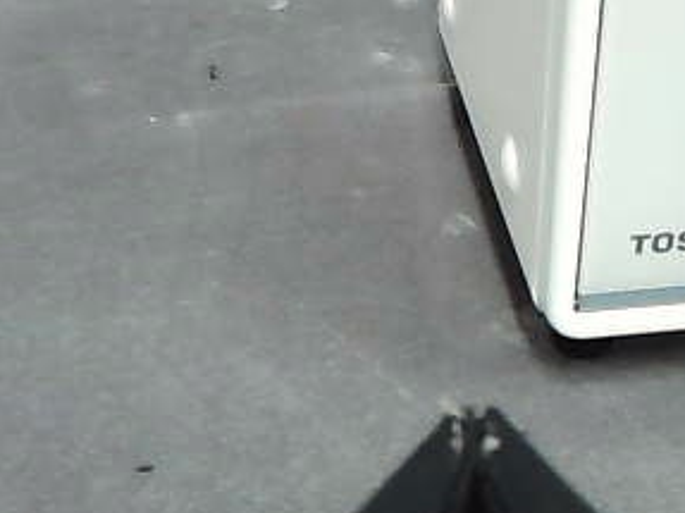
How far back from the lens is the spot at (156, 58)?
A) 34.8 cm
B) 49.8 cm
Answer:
B)
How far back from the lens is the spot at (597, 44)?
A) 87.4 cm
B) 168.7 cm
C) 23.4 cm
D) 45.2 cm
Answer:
C)
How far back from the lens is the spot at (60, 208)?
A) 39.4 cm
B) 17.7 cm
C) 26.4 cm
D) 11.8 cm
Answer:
A)
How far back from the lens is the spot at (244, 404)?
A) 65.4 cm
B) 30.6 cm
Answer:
B)
